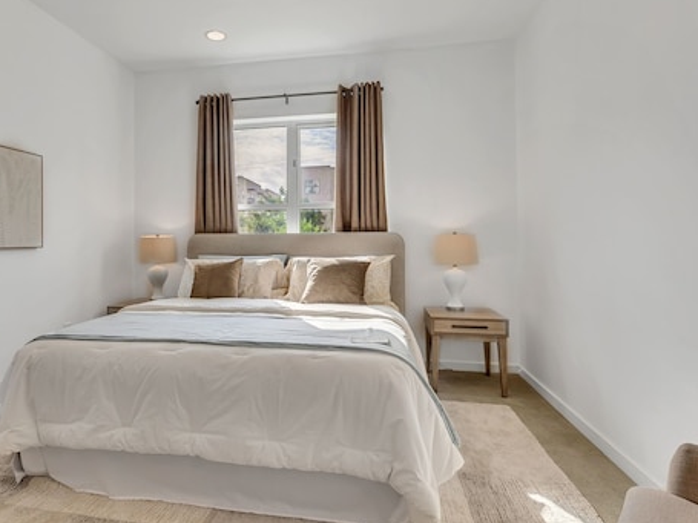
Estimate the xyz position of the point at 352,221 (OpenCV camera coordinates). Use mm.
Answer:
(11, -359, 4046)

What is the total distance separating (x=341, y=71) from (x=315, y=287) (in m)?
2.09

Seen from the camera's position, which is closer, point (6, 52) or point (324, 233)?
point (6, 52)

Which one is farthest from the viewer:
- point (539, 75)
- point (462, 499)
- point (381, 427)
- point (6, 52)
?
point (539, 75)

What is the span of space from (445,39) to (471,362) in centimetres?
279

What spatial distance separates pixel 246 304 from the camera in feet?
10.3

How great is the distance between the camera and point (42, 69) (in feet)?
9.99

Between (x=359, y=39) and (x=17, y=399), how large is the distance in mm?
3506

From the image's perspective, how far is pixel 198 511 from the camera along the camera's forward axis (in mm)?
1889

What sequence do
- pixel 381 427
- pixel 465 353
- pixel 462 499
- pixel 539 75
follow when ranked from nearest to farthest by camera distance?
pixel 381 427 → pixel 462 499 → pixel 539 75 → pixel 465 353

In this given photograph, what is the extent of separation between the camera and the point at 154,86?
168 inches

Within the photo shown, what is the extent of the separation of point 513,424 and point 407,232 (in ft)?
5.80

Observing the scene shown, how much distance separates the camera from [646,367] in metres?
2.23

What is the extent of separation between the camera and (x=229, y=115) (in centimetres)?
412

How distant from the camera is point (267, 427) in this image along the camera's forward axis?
183cm

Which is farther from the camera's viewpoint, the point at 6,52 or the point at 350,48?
the point at 350,48

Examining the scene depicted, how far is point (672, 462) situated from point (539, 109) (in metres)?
2.80

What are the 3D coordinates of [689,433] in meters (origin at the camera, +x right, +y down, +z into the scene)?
(1.29, 0.65, 1.96)

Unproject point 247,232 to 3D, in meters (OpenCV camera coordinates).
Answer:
(-0.99, -0.29, 4.30)

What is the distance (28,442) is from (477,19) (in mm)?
3988

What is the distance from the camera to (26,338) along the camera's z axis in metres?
2.99

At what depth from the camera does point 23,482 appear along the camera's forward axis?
2003mm

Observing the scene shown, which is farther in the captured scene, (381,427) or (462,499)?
(462,499)
